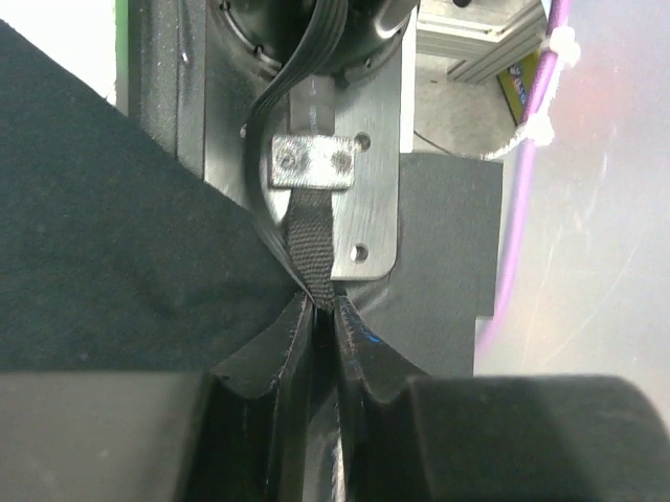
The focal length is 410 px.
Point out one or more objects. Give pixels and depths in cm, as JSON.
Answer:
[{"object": "black webbing strap", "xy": [312, 235], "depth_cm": 14.4}]

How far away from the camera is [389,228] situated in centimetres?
15.3

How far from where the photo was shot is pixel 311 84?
0.141m

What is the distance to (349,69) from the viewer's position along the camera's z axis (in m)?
0.140

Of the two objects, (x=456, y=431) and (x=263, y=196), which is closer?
(x=456, y=431)

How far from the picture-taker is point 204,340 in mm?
145

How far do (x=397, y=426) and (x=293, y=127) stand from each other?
0.119 metres

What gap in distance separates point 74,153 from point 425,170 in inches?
4.87

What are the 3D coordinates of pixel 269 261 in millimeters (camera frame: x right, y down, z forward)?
(-20, 2, 145)

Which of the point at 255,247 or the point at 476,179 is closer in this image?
the point at 255,247

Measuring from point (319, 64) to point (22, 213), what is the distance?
4.16 inches

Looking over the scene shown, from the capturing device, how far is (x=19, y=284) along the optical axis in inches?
5.11

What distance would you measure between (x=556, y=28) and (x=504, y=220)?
8.4cm

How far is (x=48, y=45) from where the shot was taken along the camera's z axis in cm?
13.0

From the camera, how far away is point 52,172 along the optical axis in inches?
5.17

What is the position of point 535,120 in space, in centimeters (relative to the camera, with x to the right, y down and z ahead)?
(8.8, -5.6, 17.1)

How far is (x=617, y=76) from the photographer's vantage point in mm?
179

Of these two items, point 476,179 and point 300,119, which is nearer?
point 300,119
